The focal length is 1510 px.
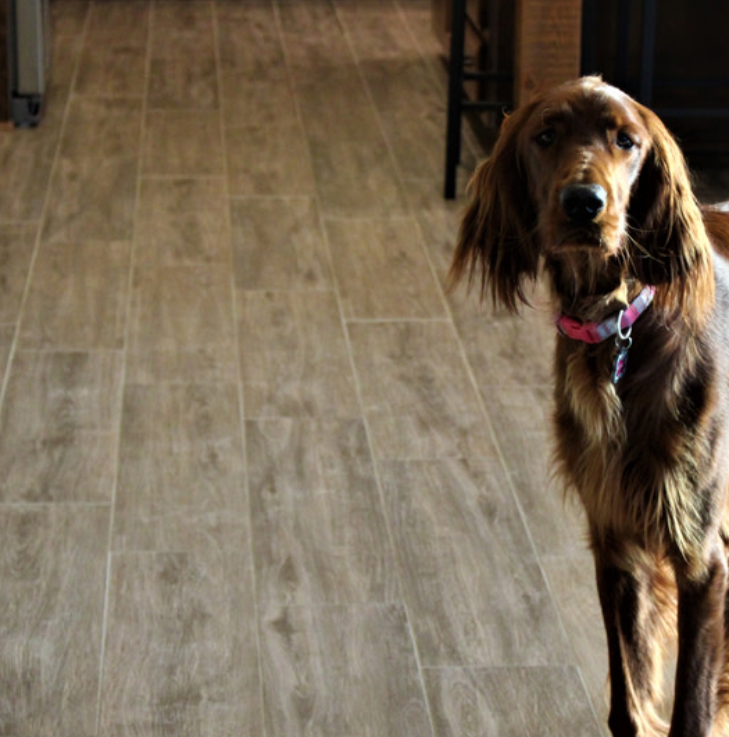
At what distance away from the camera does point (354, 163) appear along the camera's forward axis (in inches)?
175

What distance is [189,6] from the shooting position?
660 cm

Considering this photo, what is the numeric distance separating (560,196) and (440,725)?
856 millimetres

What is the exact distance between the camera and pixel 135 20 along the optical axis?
627 cm

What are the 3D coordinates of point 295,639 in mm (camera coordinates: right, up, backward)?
(-102, -399, -2218)

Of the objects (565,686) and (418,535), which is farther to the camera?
(418,535)

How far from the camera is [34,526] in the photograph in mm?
2512

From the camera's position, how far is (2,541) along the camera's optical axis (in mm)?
2464

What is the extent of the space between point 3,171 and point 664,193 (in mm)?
3084

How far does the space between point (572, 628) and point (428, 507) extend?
0.43 meters

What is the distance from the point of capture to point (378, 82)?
5350mm

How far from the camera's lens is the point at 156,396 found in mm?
2983

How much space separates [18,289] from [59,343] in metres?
0.34

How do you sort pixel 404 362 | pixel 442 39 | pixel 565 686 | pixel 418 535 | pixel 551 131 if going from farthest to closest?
pixel 442 39 → pixel 404 362 → pixel 418 535 → pixel 565 686 → pixel 551 131

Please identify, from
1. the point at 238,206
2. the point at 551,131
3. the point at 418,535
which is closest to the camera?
the point at 551,131

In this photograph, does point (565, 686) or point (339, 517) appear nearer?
point (565, 686)

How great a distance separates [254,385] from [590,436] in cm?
147

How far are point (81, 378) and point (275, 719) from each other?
47.4 inches

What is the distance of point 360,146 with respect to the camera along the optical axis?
461 centimetres

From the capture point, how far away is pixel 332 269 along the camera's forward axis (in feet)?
12.0

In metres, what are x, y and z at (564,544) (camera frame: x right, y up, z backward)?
(0.33, -0.29, -2.47)

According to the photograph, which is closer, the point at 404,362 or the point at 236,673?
the point at 236,673

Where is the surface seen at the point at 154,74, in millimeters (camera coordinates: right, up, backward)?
(-742, 1041, -5394)
